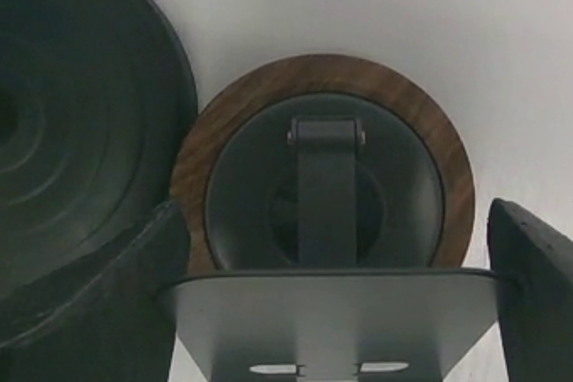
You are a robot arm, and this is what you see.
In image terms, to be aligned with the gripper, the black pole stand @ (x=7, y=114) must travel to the right.
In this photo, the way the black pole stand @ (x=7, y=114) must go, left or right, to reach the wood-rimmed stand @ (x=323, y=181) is right.
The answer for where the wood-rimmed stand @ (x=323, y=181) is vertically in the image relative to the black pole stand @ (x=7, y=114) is down.
